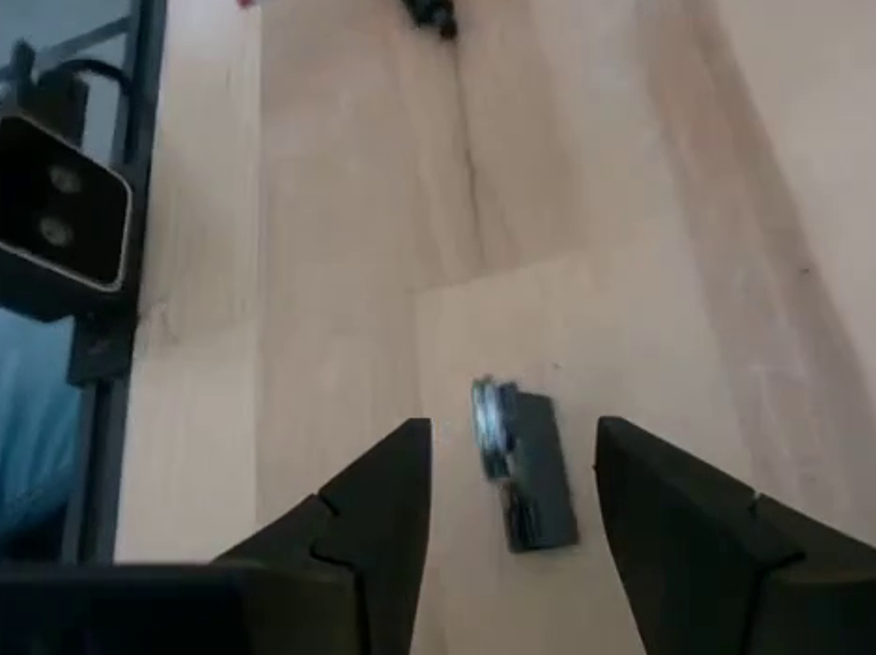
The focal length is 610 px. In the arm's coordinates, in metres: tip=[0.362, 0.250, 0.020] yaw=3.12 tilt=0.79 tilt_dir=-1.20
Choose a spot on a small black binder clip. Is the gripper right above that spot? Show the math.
Small black binder clip: pixel (522, 465)
Where the gripper would land: (536, 458)
Gap right in the picture ≈ -0.003 m
Gap up in the picture ≈ -0.001 m
Picture right, in the arm's axes = (cos(yaw), sin(yaw)) = (cos(3.12), sin(3.12)) = (-1.000, 0.022)
Picture up, in the arm's axes = (-sin(yaw), cos(yaw)) = (-0.022, -1.000)
Move = gap right · picture right + gap up · picture up = -0.003 · (-1.000, 0.022) + (-0.001) · (-0.022, -1.000) = (0.003, 0.001) m
Target = tip + move = (0.362, 0.250) + (0.003, 0.001) = (0.365, 0.251) m
Distance to move = √(0.003² + 0.001²) = 0.003 m
Lined up (within 0.02 m)? 0.003 < 0.02, so yes
